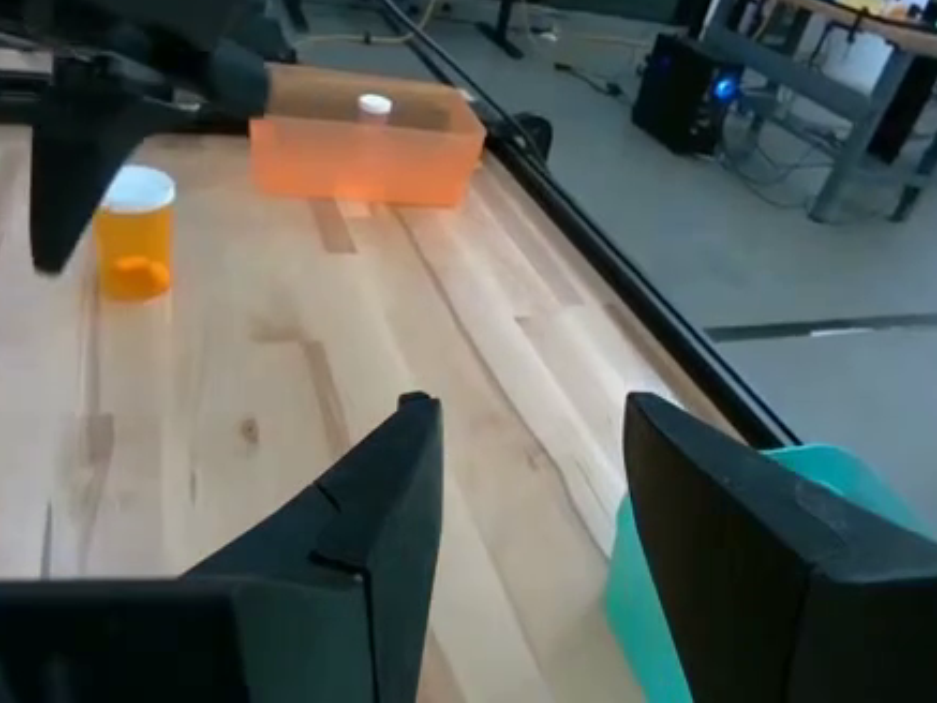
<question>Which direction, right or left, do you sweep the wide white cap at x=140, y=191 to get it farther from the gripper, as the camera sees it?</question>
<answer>left</answer>
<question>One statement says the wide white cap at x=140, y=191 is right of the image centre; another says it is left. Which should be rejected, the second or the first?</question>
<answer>the first</answer>
